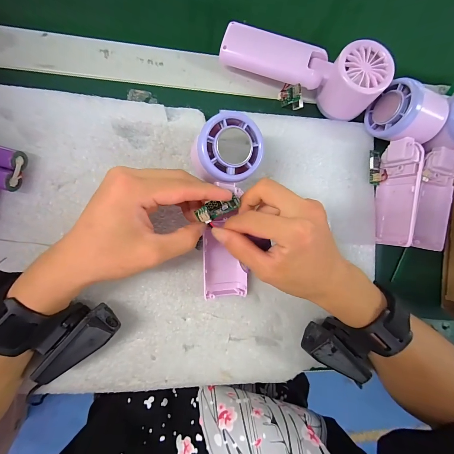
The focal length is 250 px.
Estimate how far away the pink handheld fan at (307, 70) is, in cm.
25.1
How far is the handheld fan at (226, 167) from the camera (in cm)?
22.7
